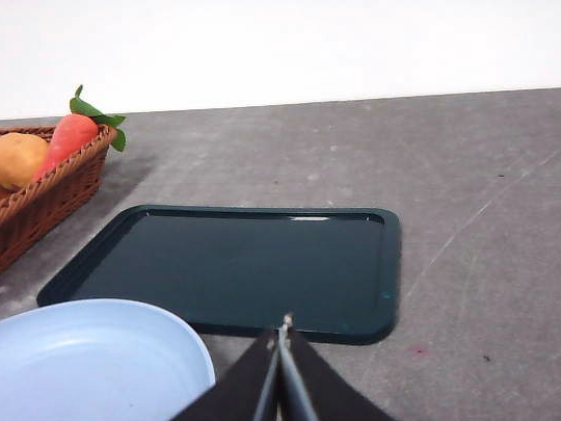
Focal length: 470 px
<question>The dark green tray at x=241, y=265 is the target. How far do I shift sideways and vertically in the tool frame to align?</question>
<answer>left: 0.031 m, down: 0.078 m</answer>
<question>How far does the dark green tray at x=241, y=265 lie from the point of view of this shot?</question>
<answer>roughly 0.379 m</answer>
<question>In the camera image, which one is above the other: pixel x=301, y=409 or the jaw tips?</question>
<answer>the jaw tips</answer>
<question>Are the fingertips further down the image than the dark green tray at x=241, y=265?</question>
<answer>yes</answer>
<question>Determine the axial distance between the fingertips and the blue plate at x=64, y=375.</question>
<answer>roughly 0.148 m</answer>
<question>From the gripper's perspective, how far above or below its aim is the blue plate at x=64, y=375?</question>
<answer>down: 0.113 m</answer>
